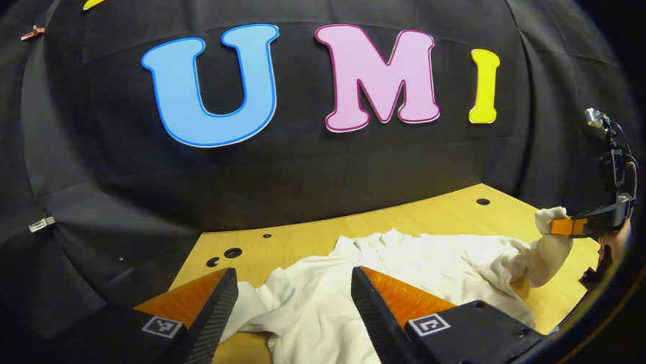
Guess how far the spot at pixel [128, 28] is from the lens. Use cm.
That's 29.2 cm.
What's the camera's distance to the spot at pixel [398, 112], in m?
Close to 0.575 m.
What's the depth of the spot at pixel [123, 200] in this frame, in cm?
The camera is 51.0 cm from the spot at pixel [123, 200].
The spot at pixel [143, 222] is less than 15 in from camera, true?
no
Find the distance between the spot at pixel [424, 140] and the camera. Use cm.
I'd say 64.4 cm.
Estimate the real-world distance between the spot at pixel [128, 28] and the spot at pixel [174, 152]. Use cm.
It's about 41.7 cm.
